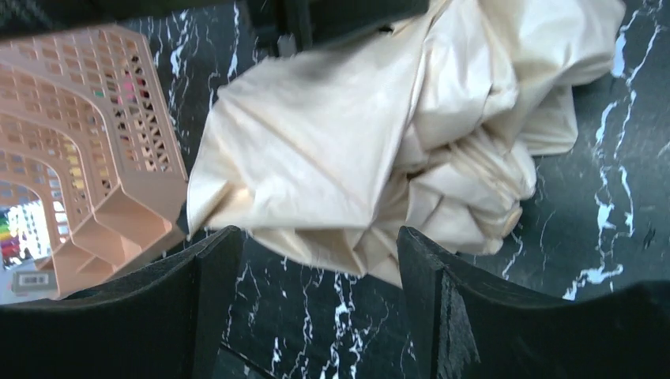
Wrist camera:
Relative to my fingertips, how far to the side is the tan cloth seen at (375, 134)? I'd say 1 inch right.
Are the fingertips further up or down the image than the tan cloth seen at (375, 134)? The fingertips are further down in the image.
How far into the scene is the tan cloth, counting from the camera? 6 inches, roughly.
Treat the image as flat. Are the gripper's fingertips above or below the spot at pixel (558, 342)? In the image, the gripper's fingertips are above the spot at pixel (558, 342).
